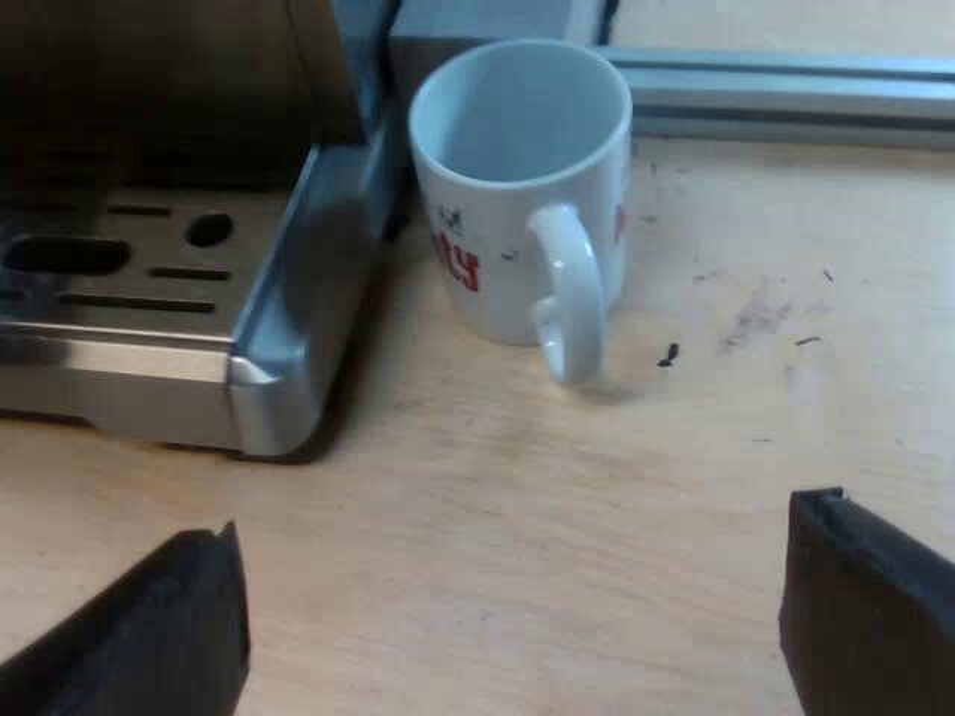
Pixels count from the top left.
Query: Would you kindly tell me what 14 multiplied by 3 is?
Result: It is 42.
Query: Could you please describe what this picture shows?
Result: A white mug with red lettering stands on a light wooden surface beside a metal machine with a slotted tray, with a metal rail behind it and two dark gripper fingers at the bottom edges.
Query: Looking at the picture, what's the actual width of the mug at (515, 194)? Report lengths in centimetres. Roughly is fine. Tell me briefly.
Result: 8 centimeters, roughly.
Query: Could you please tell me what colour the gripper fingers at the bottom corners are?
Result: The gripper fingers are black or very dark grey.
